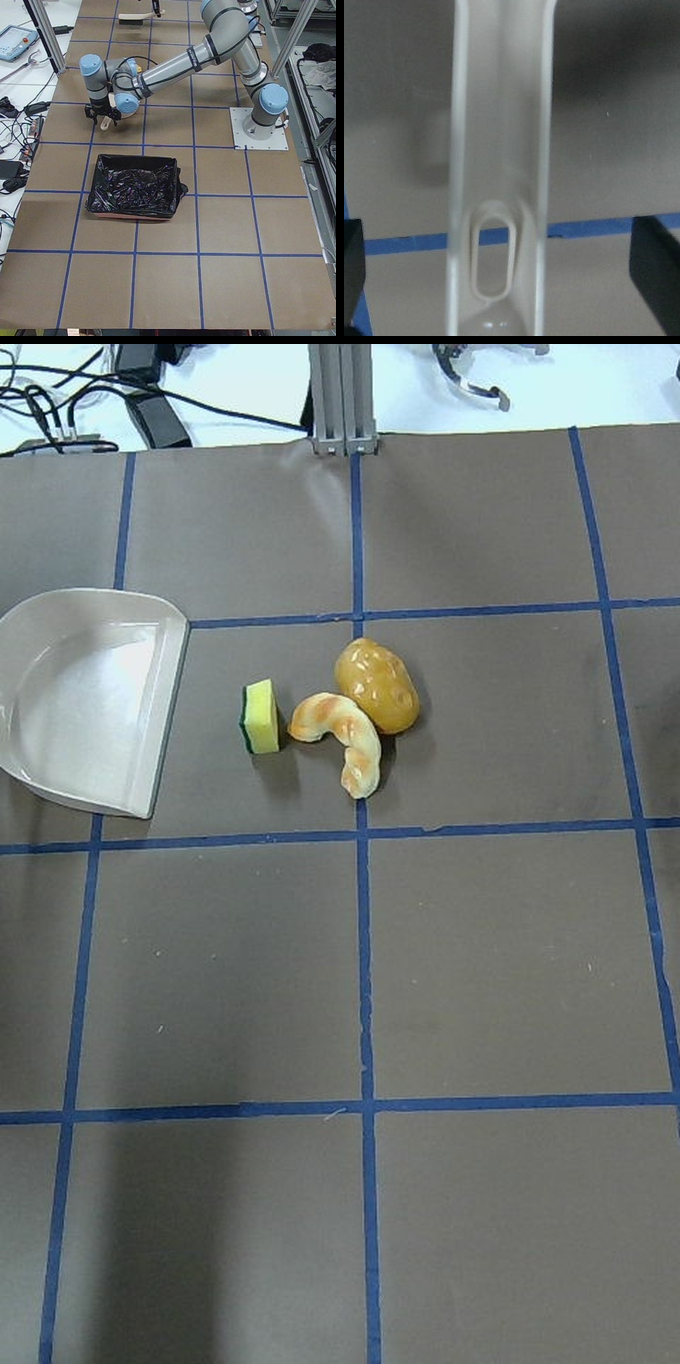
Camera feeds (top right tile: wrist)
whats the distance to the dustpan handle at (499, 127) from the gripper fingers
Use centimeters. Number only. 3.5
